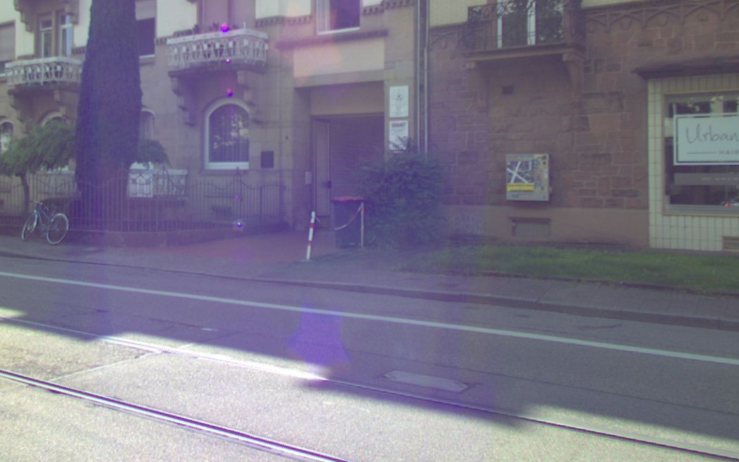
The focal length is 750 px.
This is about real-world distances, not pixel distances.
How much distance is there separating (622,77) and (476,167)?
3.60 metres

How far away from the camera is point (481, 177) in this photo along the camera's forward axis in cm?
1831

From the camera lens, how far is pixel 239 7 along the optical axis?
20989 mm

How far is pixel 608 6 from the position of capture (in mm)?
16798

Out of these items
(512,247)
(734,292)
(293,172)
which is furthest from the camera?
(293,172)

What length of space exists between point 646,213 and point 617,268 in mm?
5033

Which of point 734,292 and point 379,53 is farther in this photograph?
point 379,53

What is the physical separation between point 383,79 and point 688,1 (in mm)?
6653

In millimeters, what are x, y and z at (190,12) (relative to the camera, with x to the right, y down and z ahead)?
(-5352, -6398, 21636)

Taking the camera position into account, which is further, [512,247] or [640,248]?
[640,248]

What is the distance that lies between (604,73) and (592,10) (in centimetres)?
134

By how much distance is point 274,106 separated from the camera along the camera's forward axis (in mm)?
20396

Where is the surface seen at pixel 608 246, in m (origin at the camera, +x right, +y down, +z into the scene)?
(4.11, 0.22, 14.39)

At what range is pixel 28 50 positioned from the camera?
25133mm

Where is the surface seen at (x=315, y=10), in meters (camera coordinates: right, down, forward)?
(-1.46, -5.90, 20.26)

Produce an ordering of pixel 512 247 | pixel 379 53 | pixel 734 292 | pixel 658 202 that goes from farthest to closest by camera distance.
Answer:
pixel 379 53
pixel 658 202
pixel 512 247
pixel 734 292

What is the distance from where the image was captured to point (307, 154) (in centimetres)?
2100

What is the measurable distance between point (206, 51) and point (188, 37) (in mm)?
793

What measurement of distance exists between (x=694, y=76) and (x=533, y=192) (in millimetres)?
3819

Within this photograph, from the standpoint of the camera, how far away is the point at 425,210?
17.6 metres

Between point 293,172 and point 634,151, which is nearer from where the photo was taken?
point 634,151

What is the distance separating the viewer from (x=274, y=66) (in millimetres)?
20337

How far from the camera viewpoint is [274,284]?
473 inches
